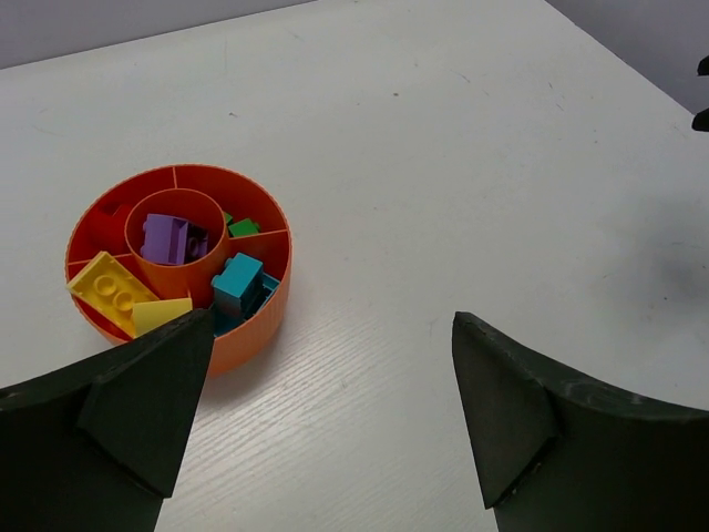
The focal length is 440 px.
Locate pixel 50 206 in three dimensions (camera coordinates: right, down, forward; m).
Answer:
(-0.281, -0.060, 0.409)

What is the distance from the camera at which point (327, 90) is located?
539 mm

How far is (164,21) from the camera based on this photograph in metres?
0.541

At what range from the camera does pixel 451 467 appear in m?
0.342

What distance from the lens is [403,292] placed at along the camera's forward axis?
0.414 m

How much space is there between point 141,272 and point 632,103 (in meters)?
0.676

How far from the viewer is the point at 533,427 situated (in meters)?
0.082

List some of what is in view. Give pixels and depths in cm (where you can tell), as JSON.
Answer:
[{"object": "table", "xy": [465, 144], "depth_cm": 52.5}, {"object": "dish", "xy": [257, 324], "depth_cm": 29.6}, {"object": "purple brick", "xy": [166, 236], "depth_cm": 27.8}, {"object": "green brick", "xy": [244, 227]}, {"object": "yellow brick", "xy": [105, 286], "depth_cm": 28.3}, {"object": "teal brick", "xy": [236, 283], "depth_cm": 28.3}]

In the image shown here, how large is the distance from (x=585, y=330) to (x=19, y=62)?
676 millimetres

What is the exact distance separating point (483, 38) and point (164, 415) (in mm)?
702

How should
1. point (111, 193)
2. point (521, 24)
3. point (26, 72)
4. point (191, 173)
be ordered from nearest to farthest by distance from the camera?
point (111, 193) < point (191, 173) < point (26, 72) < point (521, 24)

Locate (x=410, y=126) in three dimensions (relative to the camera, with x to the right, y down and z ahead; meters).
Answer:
(0.078, -0.174, 0.527)

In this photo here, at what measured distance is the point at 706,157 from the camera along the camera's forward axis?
0.574 metres

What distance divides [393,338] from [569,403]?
1.057ft

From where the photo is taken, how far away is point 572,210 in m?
0.496

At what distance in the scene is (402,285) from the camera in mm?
418

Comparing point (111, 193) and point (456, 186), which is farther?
point (456, 186)

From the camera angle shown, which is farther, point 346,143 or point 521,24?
point 521,24
